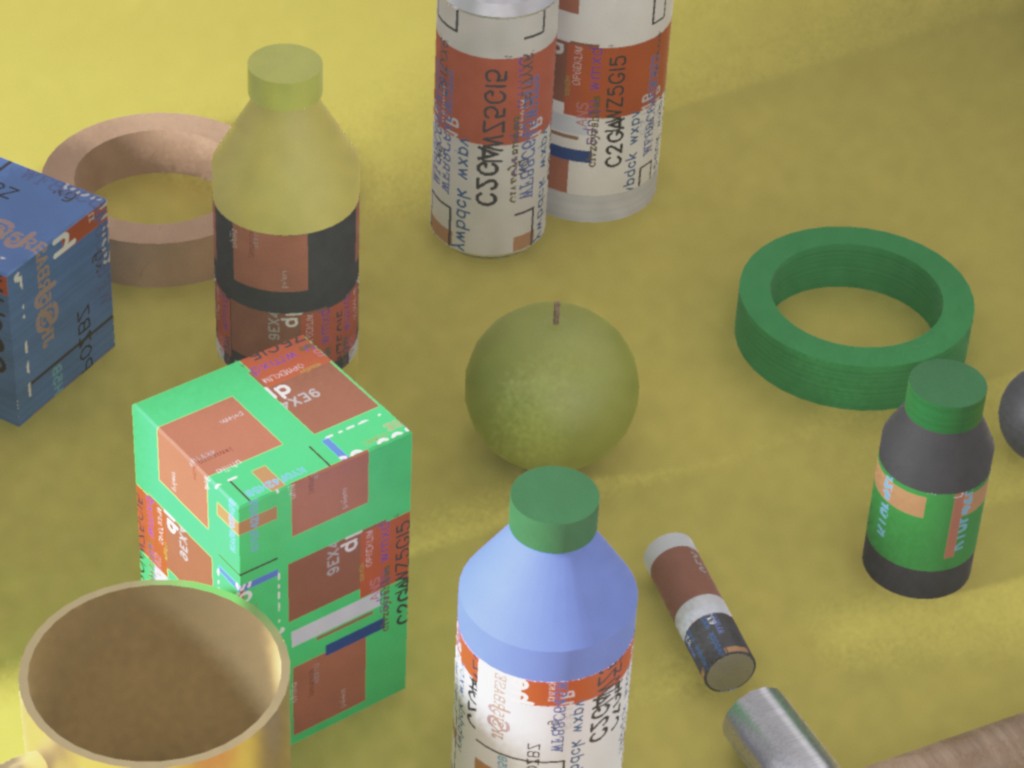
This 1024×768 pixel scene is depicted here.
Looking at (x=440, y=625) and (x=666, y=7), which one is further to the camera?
(x=666, y=7)

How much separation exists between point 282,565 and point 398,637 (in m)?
0.081

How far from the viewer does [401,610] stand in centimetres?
103.7

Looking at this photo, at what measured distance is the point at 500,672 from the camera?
955 mm

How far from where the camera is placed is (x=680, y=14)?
146.1 centimetres

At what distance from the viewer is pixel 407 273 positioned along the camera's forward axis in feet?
4.177

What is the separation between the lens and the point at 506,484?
1.161 m

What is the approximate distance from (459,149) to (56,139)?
0.716 ft

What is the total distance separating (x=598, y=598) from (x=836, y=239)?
36.7cm

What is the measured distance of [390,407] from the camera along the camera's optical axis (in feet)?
3.928

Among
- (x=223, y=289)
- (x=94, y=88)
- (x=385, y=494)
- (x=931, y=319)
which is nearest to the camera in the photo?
(x=385, y=494)

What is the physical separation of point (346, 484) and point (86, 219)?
0.243 metres

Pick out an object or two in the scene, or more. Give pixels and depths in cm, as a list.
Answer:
- battery (699, 612): 107.6 cm

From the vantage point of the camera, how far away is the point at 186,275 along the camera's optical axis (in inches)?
49.44

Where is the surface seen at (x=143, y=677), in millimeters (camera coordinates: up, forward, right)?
(-104, 995, -130)

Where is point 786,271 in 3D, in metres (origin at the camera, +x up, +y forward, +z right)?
(0.050, 1.258, 0.123)

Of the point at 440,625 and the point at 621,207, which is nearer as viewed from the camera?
the point at 440,625

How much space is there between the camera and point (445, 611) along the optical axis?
43.30 inches
